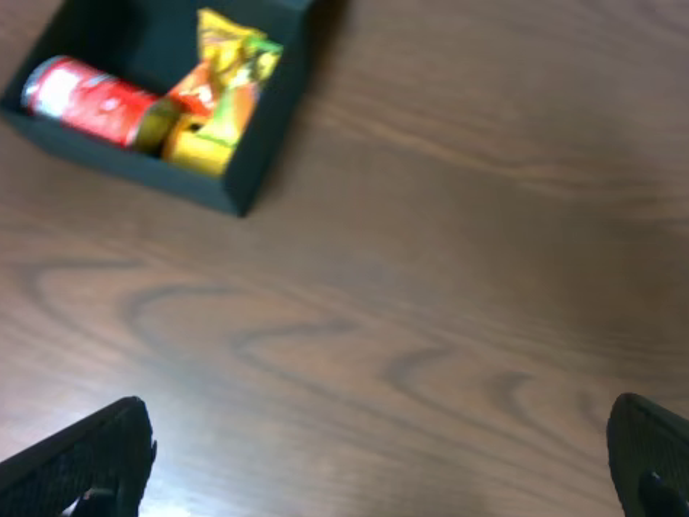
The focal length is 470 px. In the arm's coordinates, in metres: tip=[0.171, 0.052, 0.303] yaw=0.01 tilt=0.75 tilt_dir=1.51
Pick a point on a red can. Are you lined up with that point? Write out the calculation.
Red can: at (71, 93)
Where the gripper would land if it went straight down: (349, 419)
Error right in the image ≈ -0.235 m
Error up in the image ≈ 0.249 m
Image right, in the arm's axes = (cos(yaw), sin(yaw)) = (cos(0.01), sin(0.01)) = (1.000, 0.010)
Image up, in the arm's axes = (-sin(yaw), cos(yaw)) = (-0.010, 1.000)
Move = error right × image right + error up × image up = -0.235 × (1.000, 0.010) + 0.249 × (-0.010, 1.000) = (-0.237, 0.247) m
Goal = tip + move = (0.171, 0.052) + (-0.237, 0.247) = (-0.066, 0.299) m
Length of the move = √((-0.237)² + 0.247²) = 0.342 m
Lined up (within 0.02 m)? 0.342 ≥ 0.02, so no
